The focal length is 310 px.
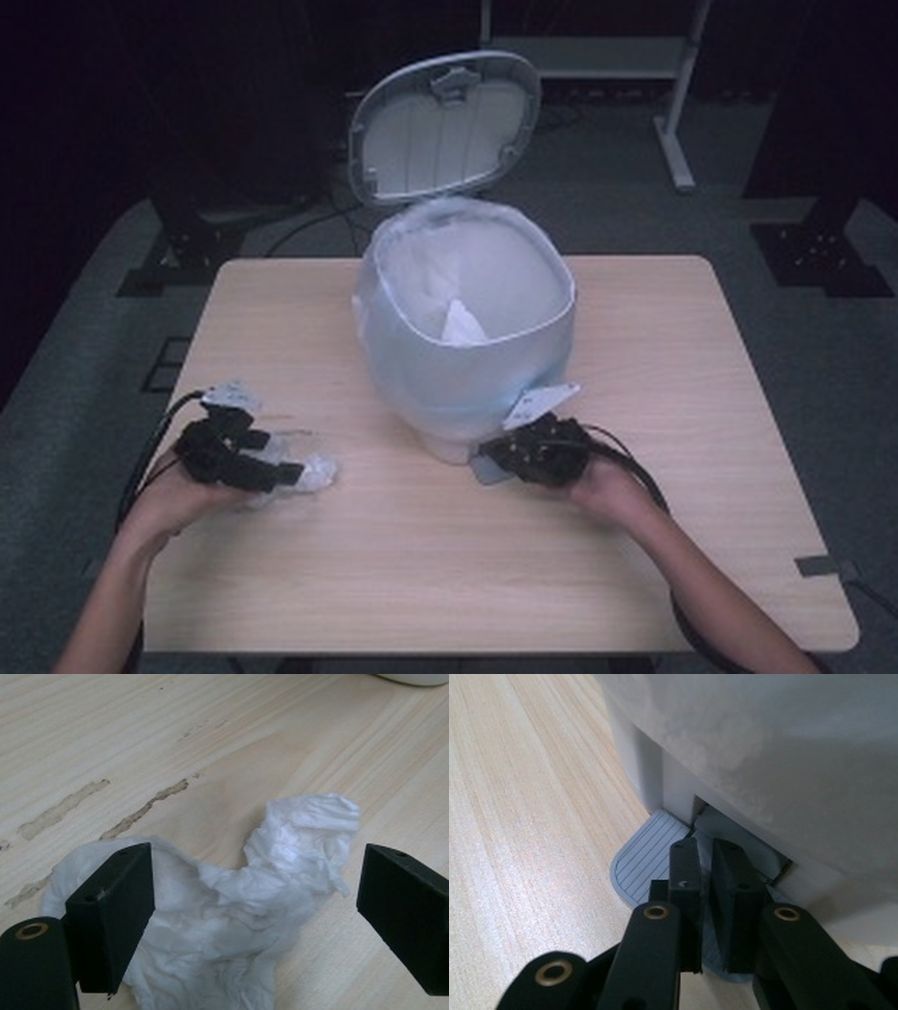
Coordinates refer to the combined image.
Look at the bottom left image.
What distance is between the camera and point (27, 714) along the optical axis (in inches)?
6.10

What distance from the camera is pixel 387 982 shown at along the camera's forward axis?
0.432 ft

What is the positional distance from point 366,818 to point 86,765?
0.144m

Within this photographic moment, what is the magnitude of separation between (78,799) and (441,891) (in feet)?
0.469

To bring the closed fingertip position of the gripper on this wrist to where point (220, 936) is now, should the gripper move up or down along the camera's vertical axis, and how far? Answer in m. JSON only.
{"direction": "down", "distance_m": 0.032}

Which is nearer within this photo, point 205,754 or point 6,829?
point 6,829

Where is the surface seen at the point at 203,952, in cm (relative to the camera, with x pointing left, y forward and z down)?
(0.8, 12.4, 4.5)

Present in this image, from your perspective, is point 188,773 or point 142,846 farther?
point 188,773

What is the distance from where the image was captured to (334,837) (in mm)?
139

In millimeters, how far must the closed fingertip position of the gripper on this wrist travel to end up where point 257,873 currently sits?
9

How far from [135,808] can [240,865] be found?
56 mm

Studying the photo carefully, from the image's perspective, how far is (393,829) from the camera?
0.158 m

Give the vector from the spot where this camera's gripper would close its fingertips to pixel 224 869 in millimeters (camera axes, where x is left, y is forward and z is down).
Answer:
(12, 14, 4)

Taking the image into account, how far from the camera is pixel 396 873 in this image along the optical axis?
3.24 inches

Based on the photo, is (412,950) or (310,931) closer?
(412,950)

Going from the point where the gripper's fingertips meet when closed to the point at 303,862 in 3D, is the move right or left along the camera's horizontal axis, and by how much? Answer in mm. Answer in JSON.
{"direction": "right", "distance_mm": 22}

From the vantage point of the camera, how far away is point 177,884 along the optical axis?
0.135m

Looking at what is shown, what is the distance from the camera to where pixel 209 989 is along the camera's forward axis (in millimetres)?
119

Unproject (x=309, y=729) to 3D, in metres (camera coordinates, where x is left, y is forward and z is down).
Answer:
(-0.049, 0.173, -0.065)

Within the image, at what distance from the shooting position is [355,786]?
0.537 feet

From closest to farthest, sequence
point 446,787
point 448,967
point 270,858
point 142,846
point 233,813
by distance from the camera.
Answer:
point 448,967, point 142,846, point 270,858, point 233,813, point 446,787

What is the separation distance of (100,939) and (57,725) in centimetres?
13.2

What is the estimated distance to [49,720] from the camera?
0.155 meters

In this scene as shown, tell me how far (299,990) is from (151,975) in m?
0.062

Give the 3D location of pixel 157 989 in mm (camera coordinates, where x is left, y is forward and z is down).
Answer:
(26, 118, 58)

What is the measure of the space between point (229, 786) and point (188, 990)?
9.5 centimetres

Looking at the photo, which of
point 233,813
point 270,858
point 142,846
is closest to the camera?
point 142,846
